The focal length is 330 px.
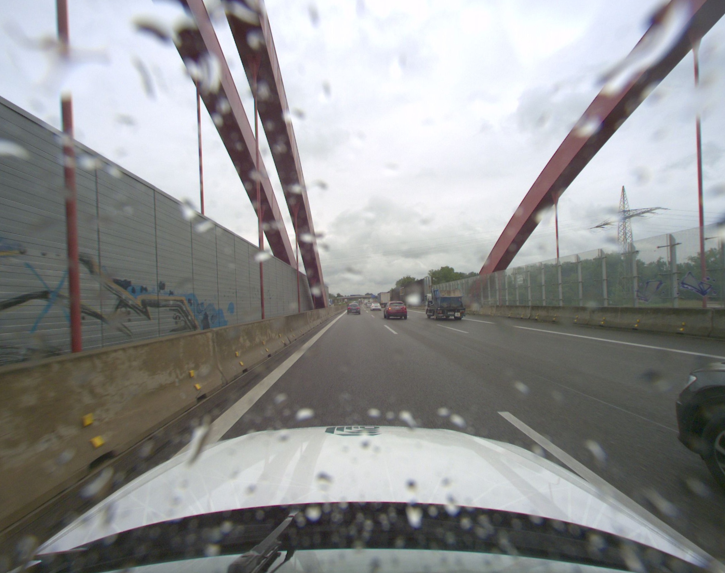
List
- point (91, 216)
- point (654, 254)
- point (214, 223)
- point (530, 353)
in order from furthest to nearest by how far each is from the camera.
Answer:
point (654, 254) > point (214, 223) > point (530, 353) > point (91, 216)

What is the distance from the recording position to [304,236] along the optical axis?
2833 centimetres

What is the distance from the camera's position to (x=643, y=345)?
35.7 feet

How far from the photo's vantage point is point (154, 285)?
27.6 feet

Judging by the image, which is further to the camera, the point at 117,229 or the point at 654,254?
the point at 654,254

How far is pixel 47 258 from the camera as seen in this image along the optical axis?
541 cm

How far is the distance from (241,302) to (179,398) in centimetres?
1121

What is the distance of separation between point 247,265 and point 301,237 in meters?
12.6

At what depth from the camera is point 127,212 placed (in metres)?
7.54

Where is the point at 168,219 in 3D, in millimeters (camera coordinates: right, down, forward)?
(-5562, -1881, 9277)

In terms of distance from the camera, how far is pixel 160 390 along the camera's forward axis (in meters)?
4.09

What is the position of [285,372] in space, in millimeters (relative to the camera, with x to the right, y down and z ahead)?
(-1731, 1879, 7185)

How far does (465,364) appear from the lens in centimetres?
791

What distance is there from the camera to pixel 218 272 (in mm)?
12618

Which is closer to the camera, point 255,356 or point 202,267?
point 255,356

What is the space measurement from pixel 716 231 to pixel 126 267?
1952 cm

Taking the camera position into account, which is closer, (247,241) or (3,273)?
(3,273)

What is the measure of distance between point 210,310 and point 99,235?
5.37m

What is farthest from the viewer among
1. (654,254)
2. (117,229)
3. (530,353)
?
(654,254)

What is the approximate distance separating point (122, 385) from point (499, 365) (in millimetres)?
7292

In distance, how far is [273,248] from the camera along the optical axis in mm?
29445

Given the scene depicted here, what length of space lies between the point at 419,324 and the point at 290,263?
15.0 metres

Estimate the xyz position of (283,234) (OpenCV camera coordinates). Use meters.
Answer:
(-6.99, -4.44, 28.62)
